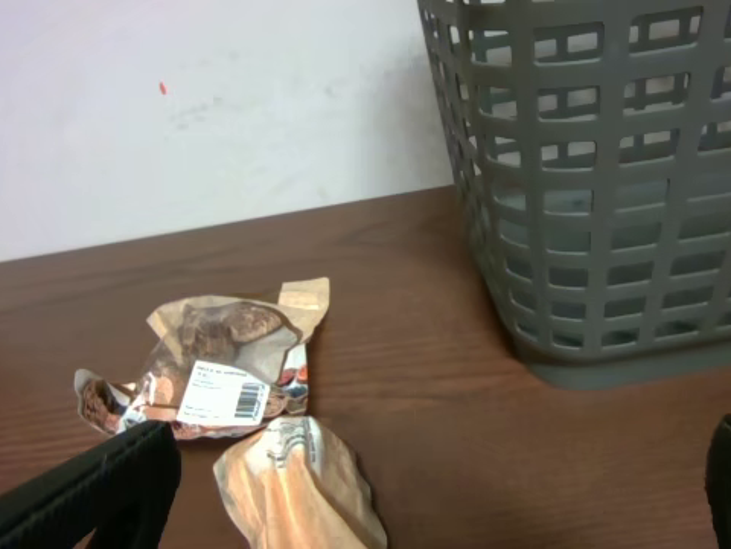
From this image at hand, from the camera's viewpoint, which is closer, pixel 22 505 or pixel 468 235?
pixel 22 505

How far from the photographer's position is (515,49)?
18.5 cm

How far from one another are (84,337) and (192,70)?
0.298 metres

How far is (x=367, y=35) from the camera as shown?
0.533 meters

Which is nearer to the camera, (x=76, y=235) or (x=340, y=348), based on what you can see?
(x=340, y=348)

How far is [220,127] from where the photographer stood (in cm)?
58.7

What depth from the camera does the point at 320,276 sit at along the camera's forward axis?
0.489m

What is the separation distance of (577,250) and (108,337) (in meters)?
0.413

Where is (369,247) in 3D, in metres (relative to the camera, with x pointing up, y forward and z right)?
(0.028, 0.520, 0.005)

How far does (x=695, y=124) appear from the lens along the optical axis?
18.8cm

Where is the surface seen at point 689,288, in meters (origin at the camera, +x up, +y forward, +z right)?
(-0.008, 0.245, 0.171)

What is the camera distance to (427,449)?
29.4 centimetres

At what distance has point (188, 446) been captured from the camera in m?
0.336

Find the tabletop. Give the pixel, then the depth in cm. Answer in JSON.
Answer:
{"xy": [424, 366], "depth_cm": 35.3}

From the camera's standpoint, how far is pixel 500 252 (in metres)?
0.269

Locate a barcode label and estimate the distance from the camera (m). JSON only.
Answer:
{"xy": [218, 372], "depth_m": 0.322}

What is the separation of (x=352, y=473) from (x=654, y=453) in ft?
0.543

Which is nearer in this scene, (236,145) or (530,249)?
(530,249)

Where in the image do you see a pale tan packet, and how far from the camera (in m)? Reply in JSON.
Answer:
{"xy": [302, 491], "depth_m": 0.219}

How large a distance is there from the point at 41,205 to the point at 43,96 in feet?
0.444
